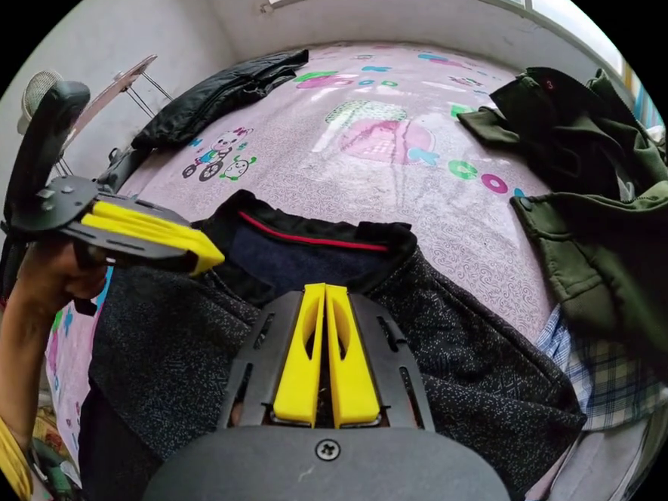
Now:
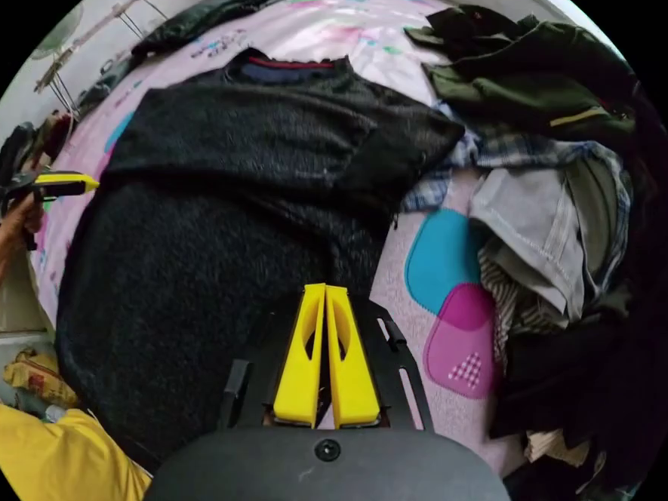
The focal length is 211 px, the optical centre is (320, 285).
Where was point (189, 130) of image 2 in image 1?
[171, 393]
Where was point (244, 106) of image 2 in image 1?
hidden
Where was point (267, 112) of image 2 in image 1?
hidden
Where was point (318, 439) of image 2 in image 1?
on the gripper
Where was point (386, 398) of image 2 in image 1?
on the gripper
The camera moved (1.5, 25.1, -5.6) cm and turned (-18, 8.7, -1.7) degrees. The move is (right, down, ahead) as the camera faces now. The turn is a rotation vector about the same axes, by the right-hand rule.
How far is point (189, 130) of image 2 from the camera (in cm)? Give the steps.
In image 1: (171, 393)
Lens distortion: too large to triangulate
Estimated depth ≈ 20.4 cm
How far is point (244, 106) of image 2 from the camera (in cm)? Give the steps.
In image 1: hidden, so can't triangulate
Estimated depth ≈ 20.4 cm
